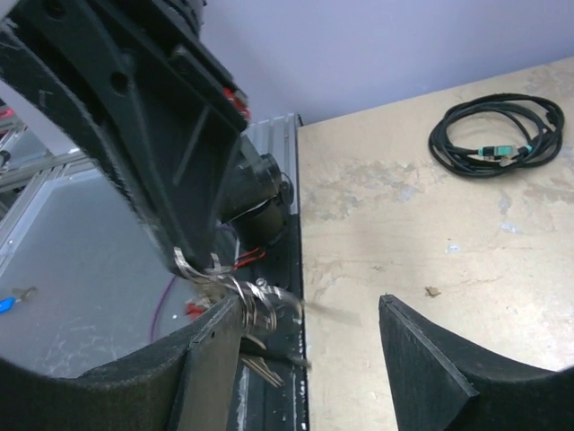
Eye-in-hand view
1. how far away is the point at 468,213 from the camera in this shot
18.3 in
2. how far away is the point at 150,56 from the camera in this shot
6.8 in
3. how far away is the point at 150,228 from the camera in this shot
6.4 in
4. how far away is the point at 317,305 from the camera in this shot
17.5 in
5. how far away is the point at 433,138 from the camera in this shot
21.9 in
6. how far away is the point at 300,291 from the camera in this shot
18.2 in
